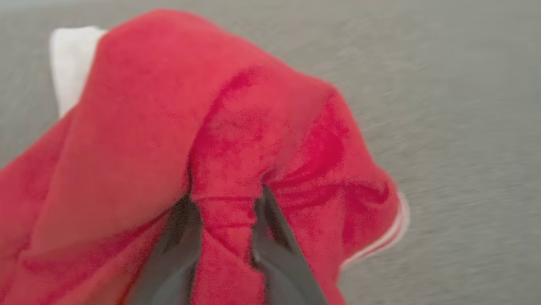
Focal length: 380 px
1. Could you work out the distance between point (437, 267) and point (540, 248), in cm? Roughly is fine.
Best guess: 6 centimetres.
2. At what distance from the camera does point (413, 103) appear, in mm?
The camera is 258 millimetres from point (413, 103).
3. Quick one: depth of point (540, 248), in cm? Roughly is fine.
22 centimetres from the camera.
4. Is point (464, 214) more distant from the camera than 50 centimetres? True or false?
False
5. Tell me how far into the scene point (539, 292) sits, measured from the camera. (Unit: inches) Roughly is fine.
Maybe 8 inches.
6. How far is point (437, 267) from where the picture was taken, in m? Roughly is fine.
Looks like 0.21 metres.
